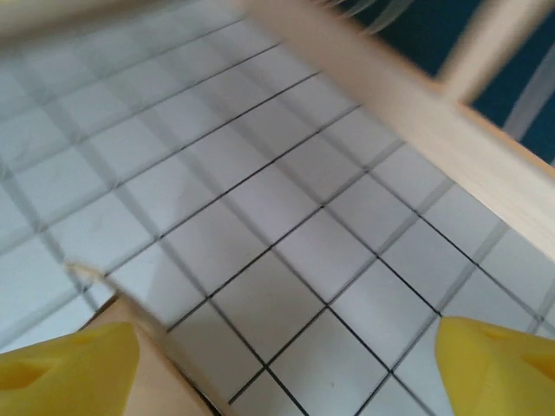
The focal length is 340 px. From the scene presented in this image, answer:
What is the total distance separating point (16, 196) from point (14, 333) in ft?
0.568

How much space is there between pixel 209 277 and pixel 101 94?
0.345m

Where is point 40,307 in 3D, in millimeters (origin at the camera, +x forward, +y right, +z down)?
(368, -257, 104)

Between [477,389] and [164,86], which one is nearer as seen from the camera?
[477,389]

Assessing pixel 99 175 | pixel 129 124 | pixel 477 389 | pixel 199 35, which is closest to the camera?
pixel 477 389

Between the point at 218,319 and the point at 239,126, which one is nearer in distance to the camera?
the point at 218,319

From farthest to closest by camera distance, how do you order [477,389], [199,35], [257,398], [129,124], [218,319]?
[199,35] > [129,124] > [218,319] > [257,398] > [477,389]

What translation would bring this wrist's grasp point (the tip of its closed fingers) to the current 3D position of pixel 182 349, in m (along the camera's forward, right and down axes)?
(0.275, -0.104, 0.115)

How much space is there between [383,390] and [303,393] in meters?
0.091

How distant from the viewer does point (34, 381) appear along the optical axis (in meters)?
0.068

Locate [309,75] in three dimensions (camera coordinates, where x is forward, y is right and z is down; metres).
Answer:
(0.616, 0.058, -0.245)

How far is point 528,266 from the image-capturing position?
478mm

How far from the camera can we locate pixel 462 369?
3.15 inches

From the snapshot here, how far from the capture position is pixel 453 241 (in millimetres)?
483

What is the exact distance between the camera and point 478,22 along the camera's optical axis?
15.59 inches

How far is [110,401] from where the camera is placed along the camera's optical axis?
0.263 feet

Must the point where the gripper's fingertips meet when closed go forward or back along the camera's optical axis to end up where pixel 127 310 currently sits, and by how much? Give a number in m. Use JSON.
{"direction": "forward", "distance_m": 0.135}

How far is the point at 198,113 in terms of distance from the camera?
21.09 inches

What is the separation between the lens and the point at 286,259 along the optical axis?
0.436 metres

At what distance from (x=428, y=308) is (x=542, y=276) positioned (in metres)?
0.188

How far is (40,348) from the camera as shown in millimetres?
75

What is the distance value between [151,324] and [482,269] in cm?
43.8

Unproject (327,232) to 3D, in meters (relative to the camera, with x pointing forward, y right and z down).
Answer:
(0.462, 0.067, 0.028)

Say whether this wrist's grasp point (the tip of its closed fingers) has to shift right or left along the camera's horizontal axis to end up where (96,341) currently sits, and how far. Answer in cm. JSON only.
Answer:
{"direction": "left", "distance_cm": 4.3}

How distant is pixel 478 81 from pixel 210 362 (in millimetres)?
468

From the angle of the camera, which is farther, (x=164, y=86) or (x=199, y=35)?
(x=199, y=35)

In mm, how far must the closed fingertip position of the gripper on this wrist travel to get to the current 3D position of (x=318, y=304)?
332
